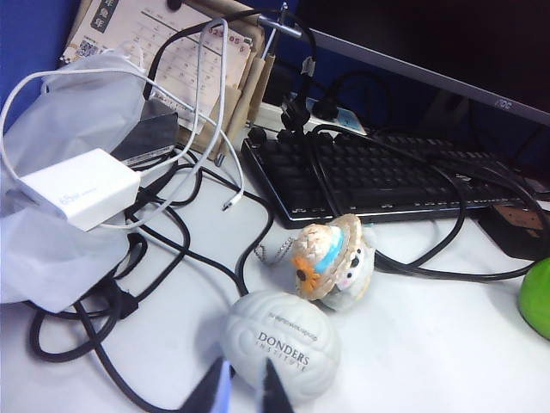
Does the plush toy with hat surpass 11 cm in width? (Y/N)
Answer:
N
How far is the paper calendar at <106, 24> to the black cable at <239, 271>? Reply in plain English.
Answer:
My estimate is 29.4 cm.
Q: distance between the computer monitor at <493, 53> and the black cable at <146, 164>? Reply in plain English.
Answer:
It's about 43.8 cm.
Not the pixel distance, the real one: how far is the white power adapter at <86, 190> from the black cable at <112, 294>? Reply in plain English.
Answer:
Roughly 7.4 cm in a straight line.
